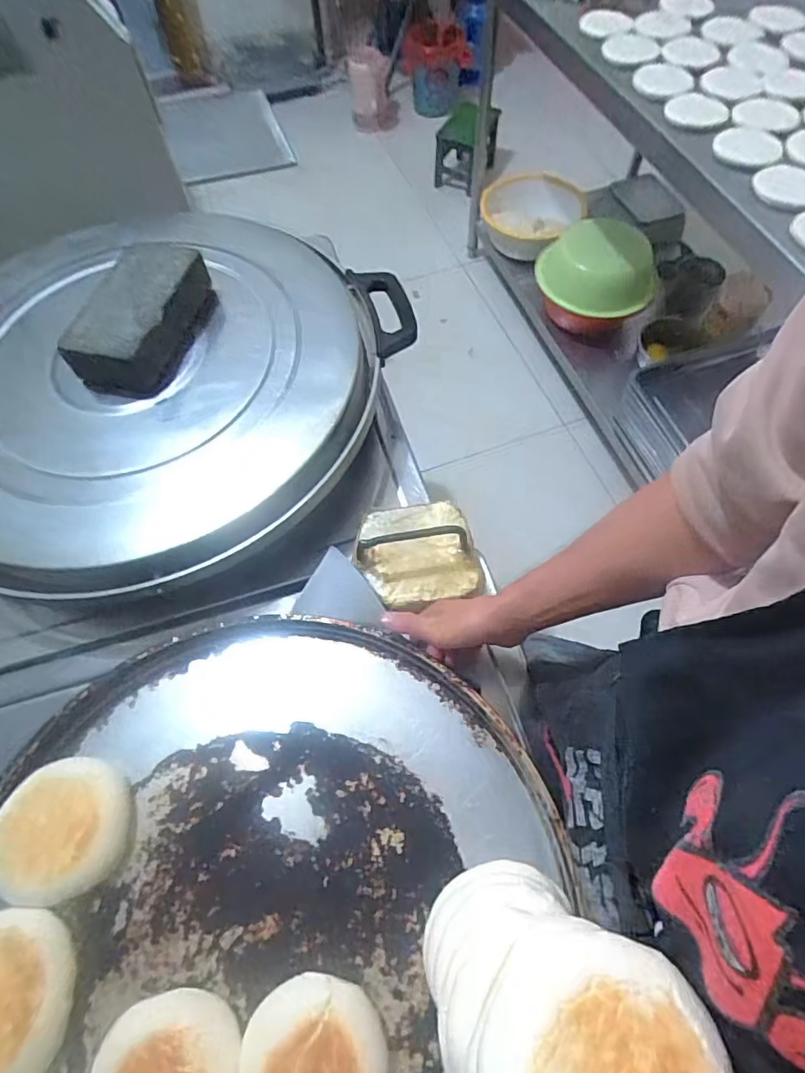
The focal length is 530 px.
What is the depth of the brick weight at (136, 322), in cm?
65.2
